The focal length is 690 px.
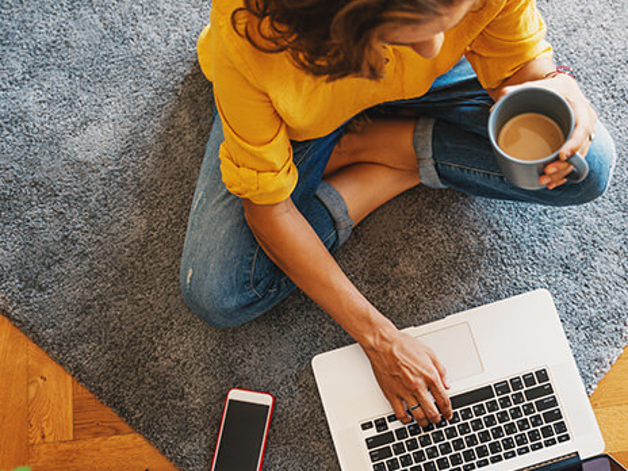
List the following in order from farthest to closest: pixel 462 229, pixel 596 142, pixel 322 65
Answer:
pixel 462 229, pixel 596 142, pixel 322 65

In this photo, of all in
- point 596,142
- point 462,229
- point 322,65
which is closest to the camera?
point 322,65

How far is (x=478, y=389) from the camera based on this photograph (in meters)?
1.06

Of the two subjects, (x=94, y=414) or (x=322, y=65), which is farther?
(x=94, y=414)

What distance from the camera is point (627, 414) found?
44.2 inches

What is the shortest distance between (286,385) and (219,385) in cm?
11

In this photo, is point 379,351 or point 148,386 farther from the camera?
point 148,386

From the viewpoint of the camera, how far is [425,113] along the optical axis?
3.63ft

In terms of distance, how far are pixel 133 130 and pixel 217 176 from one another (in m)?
0.28

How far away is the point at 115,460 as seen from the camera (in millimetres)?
1198

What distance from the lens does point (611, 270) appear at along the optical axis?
116cm

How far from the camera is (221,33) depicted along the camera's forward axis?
2.59 ft

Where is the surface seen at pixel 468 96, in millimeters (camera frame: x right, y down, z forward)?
(240, -215, 1056)

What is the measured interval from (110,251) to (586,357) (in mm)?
847

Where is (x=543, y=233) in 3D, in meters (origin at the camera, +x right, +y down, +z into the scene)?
(0.40, 0.00, 1.19)

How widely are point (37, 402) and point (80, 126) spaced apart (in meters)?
0.49

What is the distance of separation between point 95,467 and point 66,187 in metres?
0.49

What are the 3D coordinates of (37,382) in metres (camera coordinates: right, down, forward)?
(-0.47, 0.25, 1.24)

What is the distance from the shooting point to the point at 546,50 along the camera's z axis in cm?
93

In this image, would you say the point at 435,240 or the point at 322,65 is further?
the point at 435,240

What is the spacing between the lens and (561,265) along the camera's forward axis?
1.17 meters

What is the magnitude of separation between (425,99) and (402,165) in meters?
0.13

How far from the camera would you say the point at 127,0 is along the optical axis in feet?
4.36
